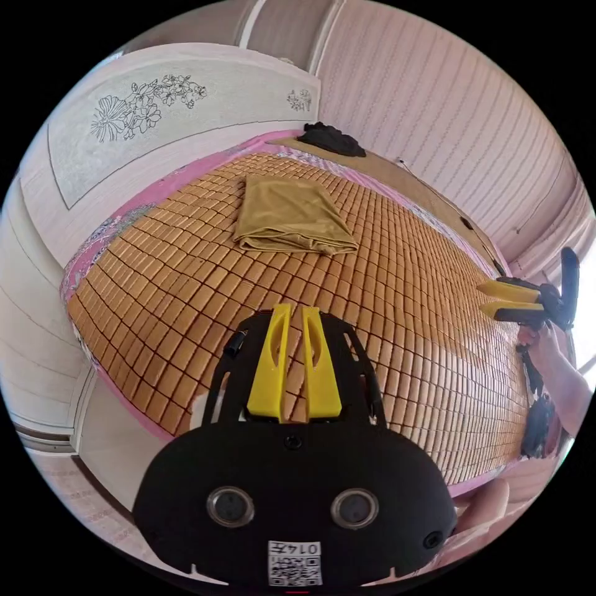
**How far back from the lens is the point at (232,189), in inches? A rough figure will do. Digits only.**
15

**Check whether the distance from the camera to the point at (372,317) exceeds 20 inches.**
No.

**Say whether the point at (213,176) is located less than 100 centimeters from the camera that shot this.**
Yes.

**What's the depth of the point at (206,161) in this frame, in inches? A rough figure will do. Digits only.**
18

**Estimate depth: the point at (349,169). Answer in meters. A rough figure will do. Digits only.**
0.65

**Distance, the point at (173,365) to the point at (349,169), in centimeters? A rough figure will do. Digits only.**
93

